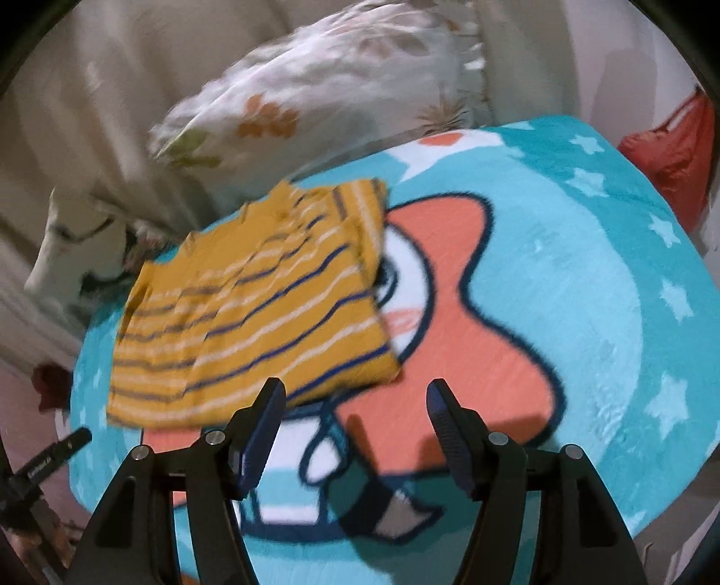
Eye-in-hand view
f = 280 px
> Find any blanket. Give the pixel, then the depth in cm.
(585, 251), 17.4 centimetres
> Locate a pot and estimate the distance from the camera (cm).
Not in the image.
